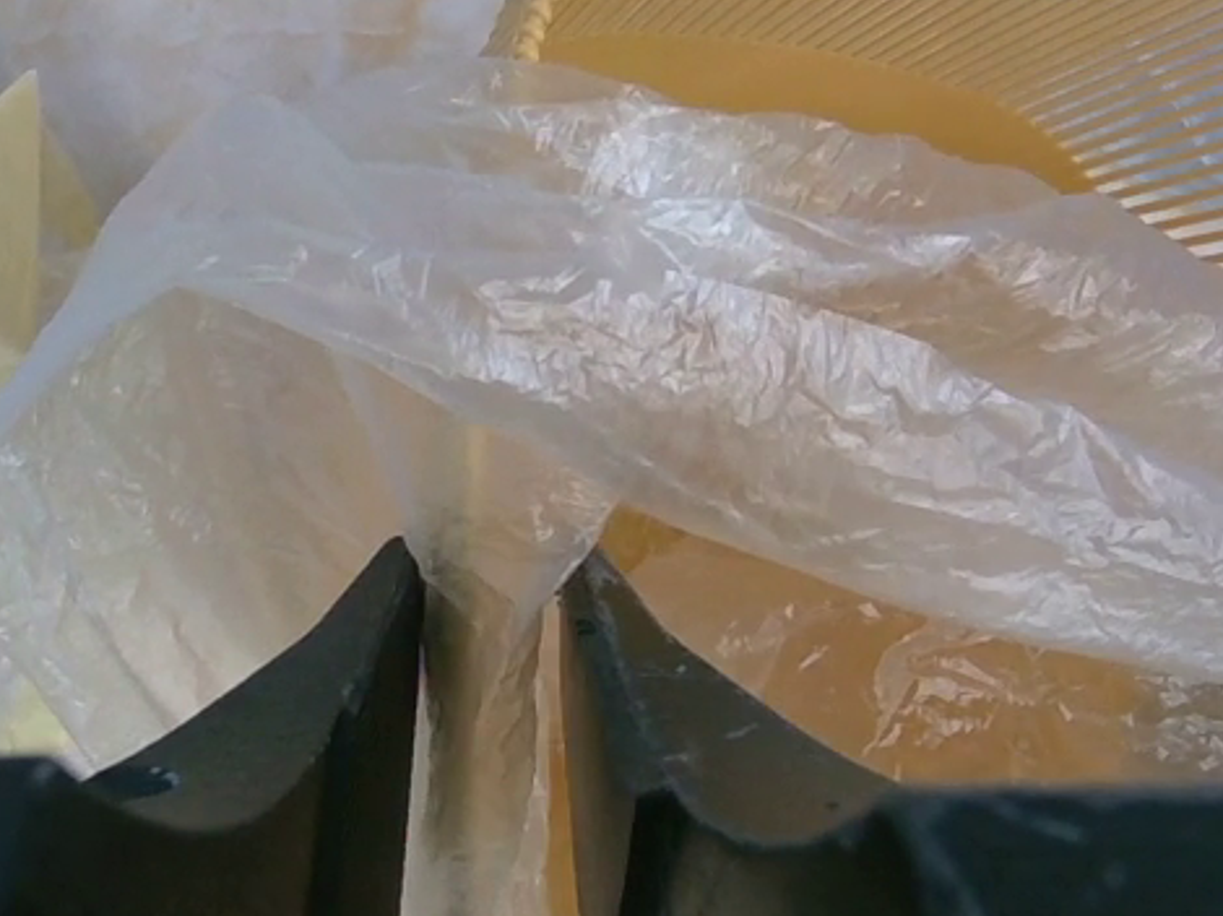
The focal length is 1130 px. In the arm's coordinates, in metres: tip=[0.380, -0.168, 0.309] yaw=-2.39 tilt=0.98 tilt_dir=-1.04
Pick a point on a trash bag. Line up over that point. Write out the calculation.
Trash bag: pixel (1060, 503)
Where the gripper would land: (491, 570)
Offset right in the picture ≈ 0.071 m
Offset up in the picture ≈ 0.009 m
Picture right, in the arm's axes = (cos(yaw), sin(yaw)) = (cos(-2.39), sin(-2.39)) = (-0.731, -0.683)
Picture up, in the arm's axes = (-sin(yaw), cos(yaw)) = (0.683, -0.731)
Move = offset right × picture right + offset up × picture up = 0.071 × (-0.731, -0.683) + 0.009 × (0.683, -0.731) = (-0.046, -0.055) m
Target = tip + move = (0.380, -0.168) + (-0.046, -0.055) = (0.334, -0.223) m
Distance to move = √((-0.046)² + (-0.055)²) = 0.072 m
Lined up before the move (within 0.02 m)? 0.072 ≥ 0.02, so no
